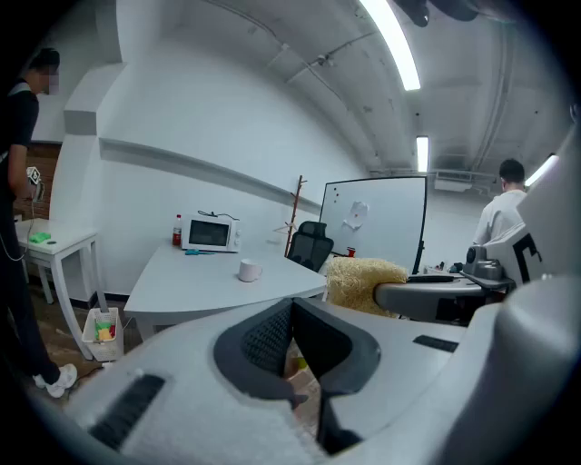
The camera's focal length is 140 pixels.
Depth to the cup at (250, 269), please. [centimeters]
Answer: Roughly 59.2 centimeters
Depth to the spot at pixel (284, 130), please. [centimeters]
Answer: Roughly 149.3 centimeters
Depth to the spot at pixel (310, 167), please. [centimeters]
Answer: Roughly 187.4 centimeters
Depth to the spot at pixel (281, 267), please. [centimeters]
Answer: Roughly 92.4 centimeters
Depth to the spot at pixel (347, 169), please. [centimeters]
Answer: Roughly 256.2 centimeters
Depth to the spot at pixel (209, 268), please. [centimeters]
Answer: Roughly 64.2 centimeters
